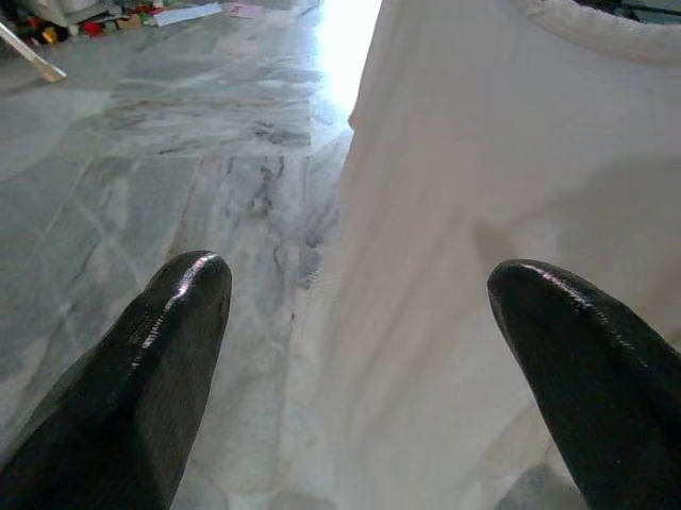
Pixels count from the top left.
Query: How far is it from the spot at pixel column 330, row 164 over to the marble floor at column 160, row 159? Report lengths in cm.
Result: Around 46.2 centimeters.
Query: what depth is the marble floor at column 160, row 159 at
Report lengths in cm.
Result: Roughly 115.1 centimeters.
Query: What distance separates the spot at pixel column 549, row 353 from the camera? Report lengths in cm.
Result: I'd estimate 8.1 centimeters.
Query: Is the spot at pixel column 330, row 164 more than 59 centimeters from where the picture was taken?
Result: Yep
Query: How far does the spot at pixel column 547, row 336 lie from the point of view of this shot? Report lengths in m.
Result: I'd estimate 0.082 meters.
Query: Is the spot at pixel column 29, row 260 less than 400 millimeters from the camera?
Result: Nope
